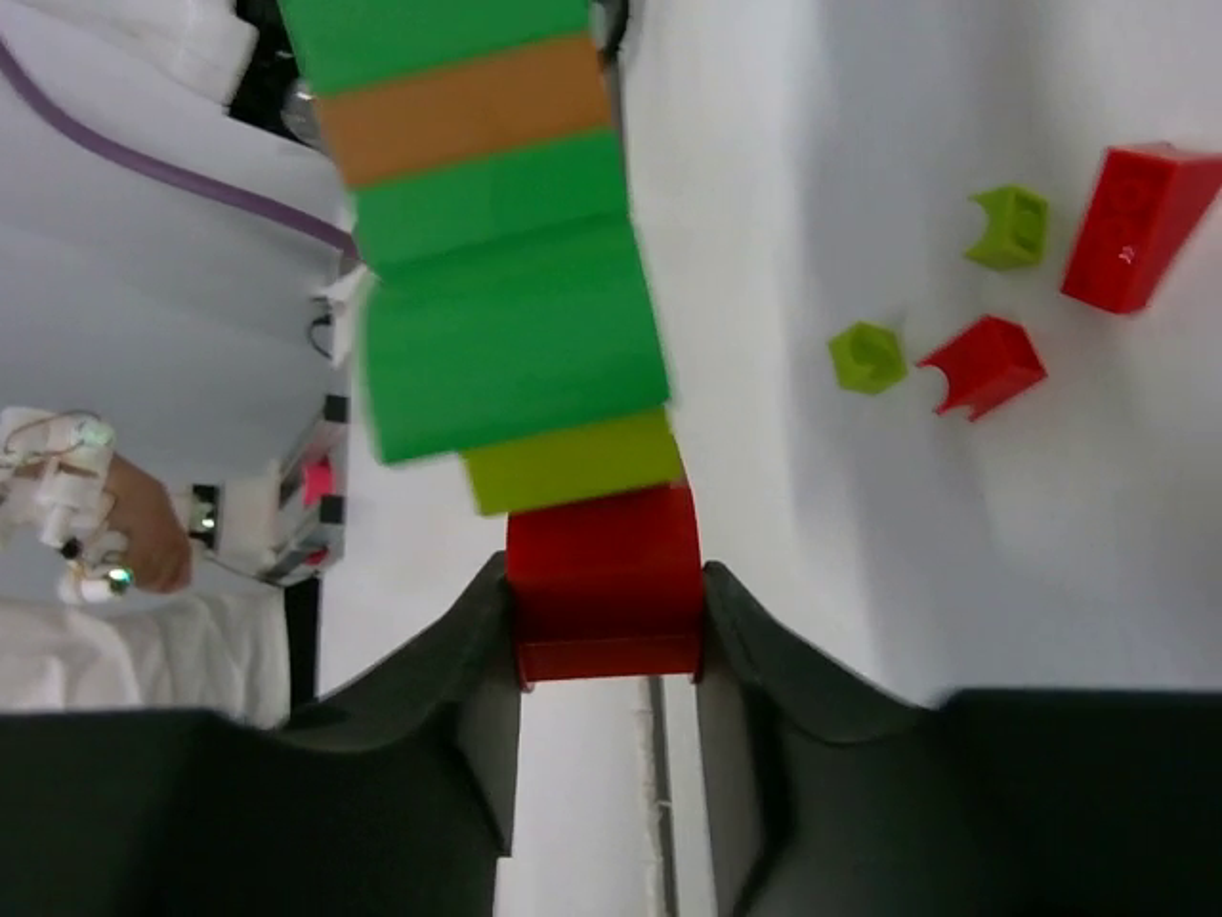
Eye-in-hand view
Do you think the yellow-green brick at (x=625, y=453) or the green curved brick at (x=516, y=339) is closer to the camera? The green curved brick
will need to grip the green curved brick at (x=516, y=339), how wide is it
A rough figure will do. 3 centimeters
